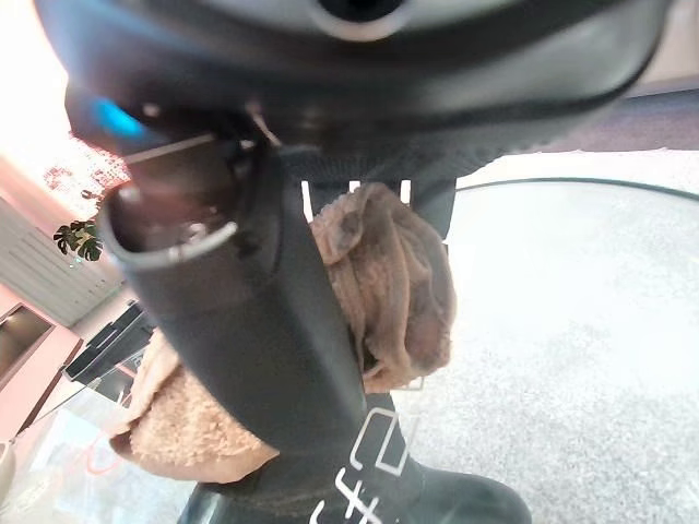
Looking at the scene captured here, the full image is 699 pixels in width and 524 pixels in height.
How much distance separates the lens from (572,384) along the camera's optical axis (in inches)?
17.43

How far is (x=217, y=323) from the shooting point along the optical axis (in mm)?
63

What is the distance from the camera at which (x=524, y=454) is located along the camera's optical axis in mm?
411

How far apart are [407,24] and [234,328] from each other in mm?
57

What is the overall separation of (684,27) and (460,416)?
78.5cm

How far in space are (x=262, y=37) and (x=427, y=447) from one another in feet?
1.773

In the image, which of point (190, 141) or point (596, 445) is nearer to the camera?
point (190, 141)

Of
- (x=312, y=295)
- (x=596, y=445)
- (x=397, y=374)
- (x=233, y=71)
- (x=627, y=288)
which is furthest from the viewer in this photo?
(x=627, y=288)

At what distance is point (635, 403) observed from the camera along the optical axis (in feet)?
1.279

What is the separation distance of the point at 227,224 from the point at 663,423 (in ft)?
1.667

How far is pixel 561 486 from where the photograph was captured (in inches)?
14.52

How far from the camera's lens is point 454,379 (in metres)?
0.546

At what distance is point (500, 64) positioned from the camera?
47 mm

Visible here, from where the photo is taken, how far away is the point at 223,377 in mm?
71

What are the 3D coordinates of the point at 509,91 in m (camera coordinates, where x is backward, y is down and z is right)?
(-0.051, -0.028, 0.025)

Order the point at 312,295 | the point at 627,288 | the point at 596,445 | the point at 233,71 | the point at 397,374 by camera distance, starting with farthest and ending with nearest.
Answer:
the point at 627,288, the point at 596,445, the point at 397,374, the point at 312,295, the point at 233,71

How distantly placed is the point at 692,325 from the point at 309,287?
574 millimetres

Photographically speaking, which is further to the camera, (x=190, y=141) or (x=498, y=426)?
(x=498, y=426)

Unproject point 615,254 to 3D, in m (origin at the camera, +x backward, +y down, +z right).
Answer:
(-0.564, -0.029, 0.457)

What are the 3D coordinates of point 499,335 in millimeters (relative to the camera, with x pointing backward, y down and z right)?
(-565, 108, 260)

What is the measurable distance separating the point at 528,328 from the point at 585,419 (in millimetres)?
168

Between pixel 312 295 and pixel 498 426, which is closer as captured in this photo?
pixel 312 295

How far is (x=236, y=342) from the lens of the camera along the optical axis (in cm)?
6.6
